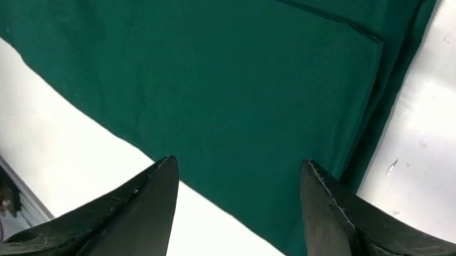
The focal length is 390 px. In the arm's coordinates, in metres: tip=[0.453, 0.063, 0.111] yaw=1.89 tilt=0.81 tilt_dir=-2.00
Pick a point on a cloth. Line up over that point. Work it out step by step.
Cloth: at (235, 25)
Spot straight below the gripper: (341, 105)
Error right in the image ≈ -0.075 m
Error up in the image ≈ 0.037 m
Image right, in the arm's axes = (cos(yaw), sin(yaw)) = (cos(1.89), sin(1.89)) = (-0.314, 0.949)
Image up, in the arm's axes = (-sin(yaw), cos(yaw)) = (-0.949, -0.314)
Move = error right × image right + error up × image up = -0.075 × (-0.314, 0.949) + 0.037 × (-0.949, -0.314) = (-0.012, -0.083) m
Goal = tip + move = (0.453, 0.063) + (-0.012, -0.083) = (0.441, -0.020) m
Length of the move = √((-0.012)² + (-0.083)²) = 0.084 m
Lined up already (within 0.02 m)? 0.084 ≥ 0.02, so no
